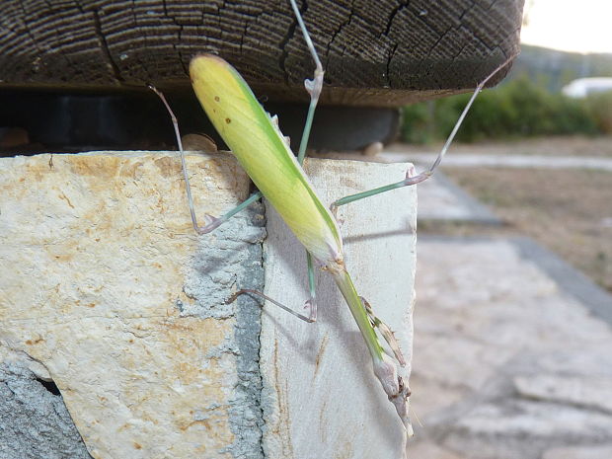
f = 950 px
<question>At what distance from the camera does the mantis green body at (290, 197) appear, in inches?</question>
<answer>~6.0 in</answer>
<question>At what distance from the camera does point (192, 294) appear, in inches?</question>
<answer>~6.1 in</answer>
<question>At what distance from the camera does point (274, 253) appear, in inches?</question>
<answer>~6.2 in</answer>
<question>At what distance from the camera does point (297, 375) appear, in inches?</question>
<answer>~6.2 in</answer>
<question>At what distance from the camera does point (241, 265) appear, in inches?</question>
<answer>~6.2 in</answer>
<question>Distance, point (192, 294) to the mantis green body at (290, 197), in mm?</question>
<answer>~23 mm</answer>
